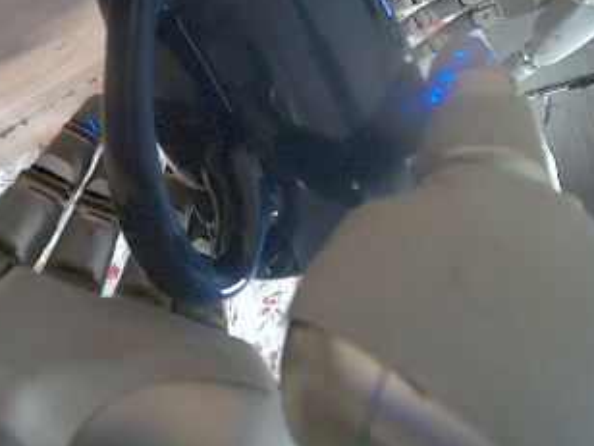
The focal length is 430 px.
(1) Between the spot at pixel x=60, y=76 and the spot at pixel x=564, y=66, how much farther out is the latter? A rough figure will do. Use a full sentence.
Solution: Behind the spot at pixel x=60, y=76, at a greater camera distance, sits the spot at pixel x=564, y=66, by 167 centimeters.
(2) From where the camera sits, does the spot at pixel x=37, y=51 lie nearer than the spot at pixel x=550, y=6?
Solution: yes
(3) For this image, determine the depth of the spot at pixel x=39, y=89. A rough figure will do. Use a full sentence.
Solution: From the viewpoint of this photo, the spot at pixel x=39, y=89 is 23 centimeters away.
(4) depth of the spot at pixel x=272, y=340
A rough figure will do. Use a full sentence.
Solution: Relative to the camera, the spot at pixel x=272, y=340 sits at a depth of 74 centimeters.
